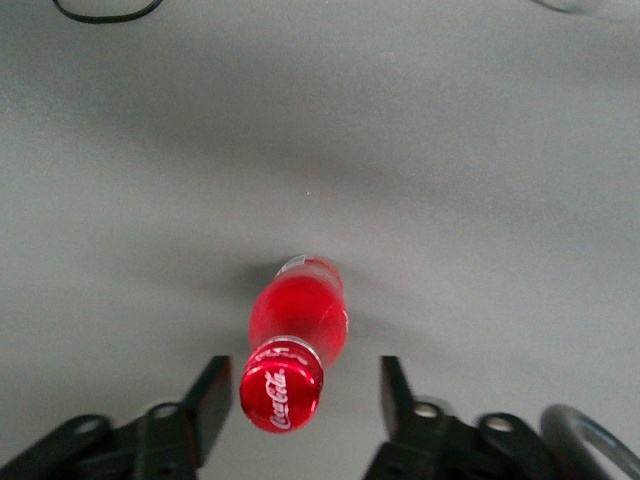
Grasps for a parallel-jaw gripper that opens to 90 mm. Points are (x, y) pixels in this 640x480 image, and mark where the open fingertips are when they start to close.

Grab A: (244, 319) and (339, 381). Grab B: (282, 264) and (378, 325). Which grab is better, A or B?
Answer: A

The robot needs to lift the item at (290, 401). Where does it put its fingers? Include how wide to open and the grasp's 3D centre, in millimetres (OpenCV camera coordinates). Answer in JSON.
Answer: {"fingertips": [[226, 343], [347, 370]], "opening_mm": 48, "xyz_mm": [-14, 45, 148]}

